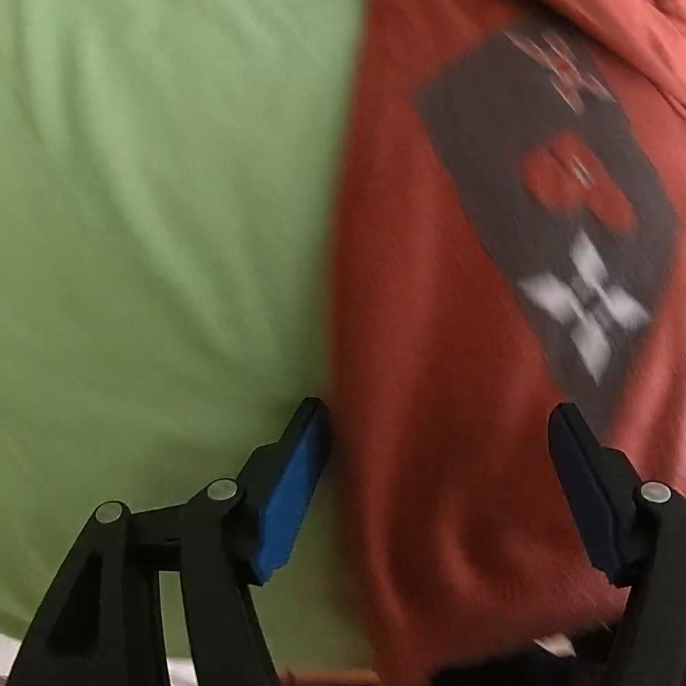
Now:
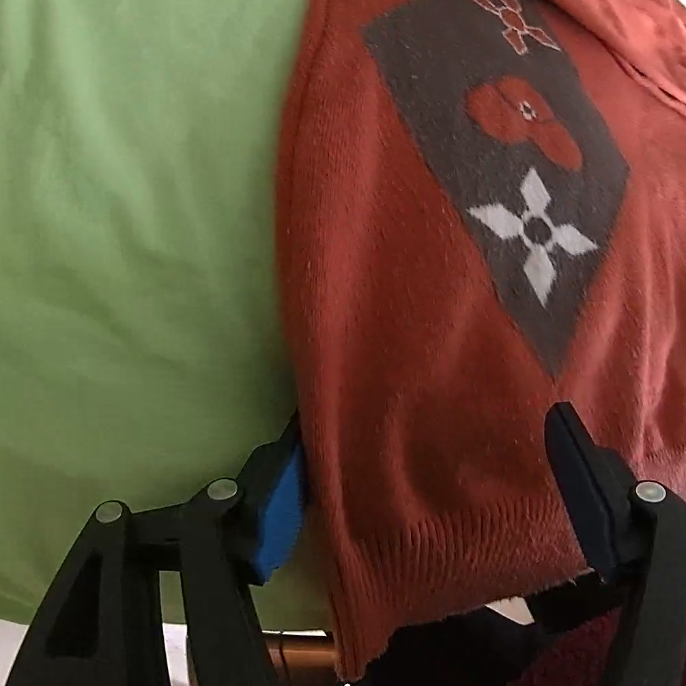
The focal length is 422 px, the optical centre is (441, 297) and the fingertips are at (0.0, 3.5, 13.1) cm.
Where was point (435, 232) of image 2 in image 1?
[489, 315]
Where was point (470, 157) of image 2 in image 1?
[524, 230]
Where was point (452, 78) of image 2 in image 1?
[505, 144]
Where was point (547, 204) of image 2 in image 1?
[598, 270]
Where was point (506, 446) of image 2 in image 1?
[552, 514]
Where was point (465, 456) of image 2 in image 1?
[512, 524]
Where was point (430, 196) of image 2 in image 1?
[485, 278]
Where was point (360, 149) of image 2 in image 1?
[415, 233]
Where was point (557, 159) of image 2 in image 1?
[609, 220]
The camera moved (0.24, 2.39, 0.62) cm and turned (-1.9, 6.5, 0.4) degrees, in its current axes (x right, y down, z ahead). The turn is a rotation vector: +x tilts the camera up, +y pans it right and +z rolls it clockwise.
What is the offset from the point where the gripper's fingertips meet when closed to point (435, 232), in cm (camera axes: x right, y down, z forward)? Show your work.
Same point in image 1: (489, 315)
Lens distortion: small
With the camera's turn undone = (489, 315) rotated by (1.9, -6.5, -0.4) degrees = (441, 301)
Disparity in y = 301 - 232 = 69 px
Pixels from centre = 301 - 297 = 4 px
Depth = (focal length * move down - pixels from centre * move ahead) / disparity = (422 * 2.39 - 4 * 0.62) / 69 = (1008.58 - 2.48) / 69 = 1006.1 / 69 = 14.6 cm
Right of the camera = (x - centre x) * depth / focal length = (435 - 441) * 14.6 / 422 = -0.2 cm
Down from the camera = (y - centre y) * depth / focal length = (232 - 297) * 14.6 / 422 = -2.2 cm
Offset = (right, down, depth) - fingertips = (-0.2, -2.2, 14.6) - (0.0, 3.5, 13.1) = (-0.2, -5.7, 1.5) cm
Between the fingers? no
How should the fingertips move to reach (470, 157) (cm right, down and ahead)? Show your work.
Same point in image 1: (524, 230)
Lens distortion: too large to triangulate
Depth by eye ~ 16.6 cm
Right of the camera ~ 1.2 cm
Down from the camera ~ -5.7 cm
Offset = (right, down, depth) - fingertips = (1.2, -5.7, 16.6) - (0.0, 3.5, 13.1) = (1.2, -9.2, 3.5) cm
Between the fingers? no
